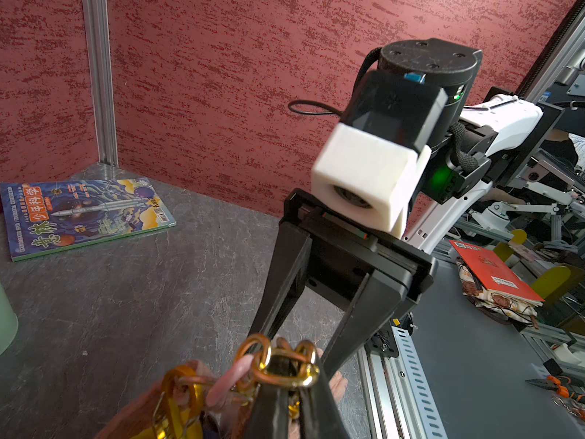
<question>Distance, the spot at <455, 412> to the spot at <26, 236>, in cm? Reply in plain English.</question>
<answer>The spot at <455, 412> and the spot at <26, 236> sit about 81.3 cm from each other.</answer>
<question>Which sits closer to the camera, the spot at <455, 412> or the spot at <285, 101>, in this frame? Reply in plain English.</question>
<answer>In the comparison between the spot at <455, 412> and the spot at <285, 101>, the closer to the camera is the spot at <455, 412>.</answer>
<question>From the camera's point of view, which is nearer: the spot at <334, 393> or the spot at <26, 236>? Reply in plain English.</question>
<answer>Between the spot at <334, 393> and the spot at <26, 236>, the one that comes first in depth is the spot at <334, 393>.</answer>
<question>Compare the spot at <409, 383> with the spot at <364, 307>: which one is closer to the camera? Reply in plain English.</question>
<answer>Of the spot at <364, 307> and the spot at <409, 383>, the one nearer the lens is the spot at <364, 307>.</answer>
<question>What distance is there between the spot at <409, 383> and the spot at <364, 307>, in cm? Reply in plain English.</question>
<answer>Going straight from the spot at <409, 383> to the spot at <364, 307> covers 43.9 cm.</answer>
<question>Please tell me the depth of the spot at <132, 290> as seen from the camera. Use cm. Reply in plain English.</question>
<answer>Measured from the camera, the spot at <132, 290> is 43.1 cm away.</answer>
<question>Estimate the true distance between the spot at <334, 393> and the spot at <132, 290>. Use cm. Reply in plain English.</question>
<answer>The actual distance between the spot at <334, 393> and the spot at <132, 290> is close to 36.6 cm.</answer>
